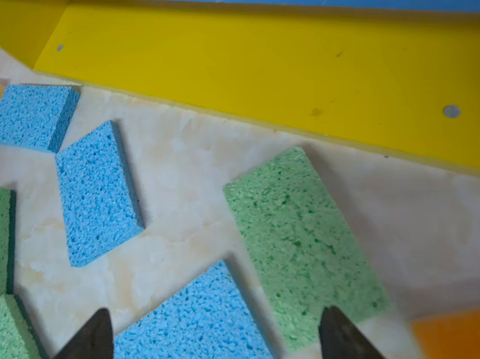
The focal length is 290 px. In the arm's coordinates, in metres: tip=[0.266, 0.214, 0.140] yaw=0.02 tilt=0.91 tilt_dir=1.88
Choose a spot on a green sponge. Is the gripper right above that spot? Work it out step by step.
Green sponge: pixel (313, 270)
Going straight down, the gripper lands at: (271, 306)
Offset right in the picture ≈ 0.029 m
Offset up in the picture ≈ 0.020 m
Picture right, in the arm's axes = (cos(yaw), sin(yaw)) = (cos(0.02), sin(0.02)) = (1.000, 0.020)
Picture up, in the arm's axes = (-sin(yaw), cos(yaw)) = (-0.020, 1.000)
Move = offset right × picture right + offset up × picture up = 0.029 × (1.000, 0.020) + 0.020 × (-0.020, 1.000) = (0.029, 0.021) m
Goal = tip + move = (0.266, 0.214) + (0.029, 0.021) = (0.295, 0.235) m
Length of the move = √(0.029² + 0.021²) = 0.036 m
Lined up (within 0.02 m)? 0.036 ≥ 0.02, so no
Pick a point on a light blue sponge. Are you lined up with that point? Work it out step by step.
Light blue sponge: pixel (35, 109)
Going straight down, the gripper lands at: (271, 306)
Offset right in the picture ≈ -0.270 m
Offset up in the picture ≈ 0.199 m
Picture right, in the arm's axes = (cos(yaw), sin(yaw)) = (cos(0.02), sin(0.02)) = (1.000, 0.020)
Picture up, in the arm's axes = (-sin(yaw), cos(yaw)) = (-0.020, 1.000)
Move = offset right × picture right + offset up × picture up = -0.270 × (1.000, 0.020) + 0.199 × (-0.020, 1.000) = (-0.274, 0.194) m
Goal = tip + move = (0.266, 0.214) + (-0.274, 0.194) = (-0.008, 0.408) m
Length of the move = √((-0.274)² + 0.194²) = 0.336 m
Lined up (within 0.02 m)? 0.336 ≥ 0.02, so no
